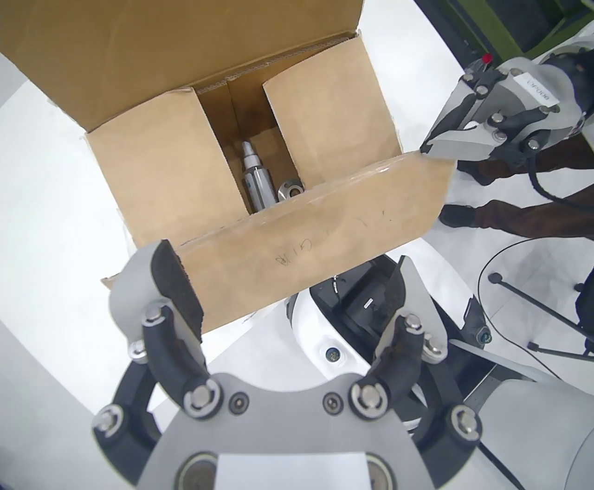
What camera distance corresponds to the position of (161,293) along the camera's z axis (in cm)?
7.9

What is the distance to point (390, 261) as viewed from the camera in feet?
2.439

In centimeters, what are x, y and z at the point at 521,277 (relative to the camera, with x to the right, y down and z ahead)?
(129.6, 17.1, 115.2)

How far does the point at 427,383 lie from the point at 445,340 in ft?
0.056

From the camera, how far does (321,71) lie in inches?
9.41

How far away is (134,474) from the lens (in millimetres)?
50

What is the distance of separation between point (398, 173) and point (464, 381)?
81.7cm

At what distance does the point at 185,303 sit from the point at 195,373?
3.7 centimetres

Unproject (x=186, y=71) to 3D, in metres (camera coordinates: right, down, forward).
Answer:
(-0.096, -0.163, 0.197)

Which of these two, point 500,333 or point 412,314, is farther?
point 500,333

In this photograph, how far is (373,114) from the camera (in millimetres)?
246

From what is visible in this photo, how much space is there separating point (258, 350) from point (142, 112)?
1013 mm

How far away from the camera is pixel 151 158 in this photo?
21.6cm

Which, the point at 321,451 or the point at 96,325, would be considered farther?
the point at 96,325

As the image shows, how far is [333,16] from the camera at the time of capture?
200mm

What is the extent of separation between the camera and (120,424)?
5.8cm

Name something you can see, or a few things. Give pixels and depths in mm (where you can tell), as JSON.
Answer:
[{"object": "metal cylinder", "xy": [257, 181], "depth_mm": 327}, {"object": "small metal ring", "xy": [289, 189]}]

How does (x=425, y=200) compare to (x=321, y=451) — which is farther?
(x=425, y=200)
